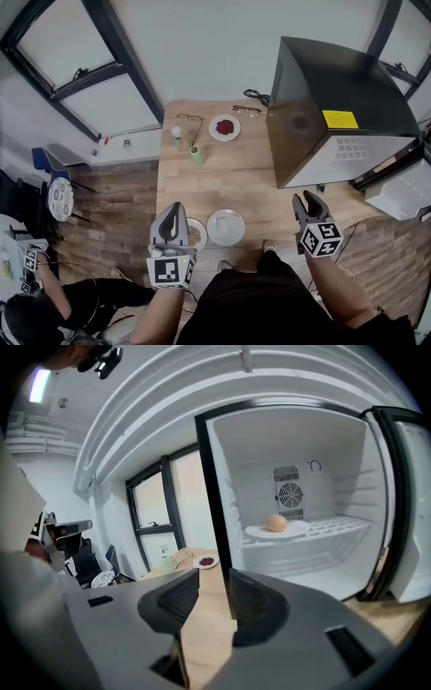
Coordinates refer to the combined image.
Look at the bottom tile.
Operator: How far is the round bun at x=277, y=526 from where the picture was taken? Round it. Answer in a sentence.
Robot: The round bun at x=277, y=526 has a depth from the camera of 21 cm.
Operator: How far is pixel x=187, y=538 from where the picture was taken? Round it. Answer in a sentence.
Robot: Pixel x=187, y=538 has a depth from the camera of 119 cm.
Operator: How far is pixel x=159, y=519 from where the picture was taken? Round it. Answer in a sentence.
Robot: Pixel x=159, y=519 has a depth from the camera of 128 cm.
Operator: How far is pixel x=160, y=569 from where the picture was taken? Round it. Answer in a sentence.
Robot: Pixel x=160, y=569 has a depth from the camera of 54 cm.
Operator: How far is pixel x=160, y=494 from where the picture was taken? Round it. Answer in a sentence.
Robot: Pixel x=160, y=494 has a depth from the camera of 120 cm.
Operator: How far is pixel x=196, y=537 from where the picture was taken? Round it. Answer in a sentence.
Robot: Pixel x=196, y=537 has a depth from the camera of 115 cm.
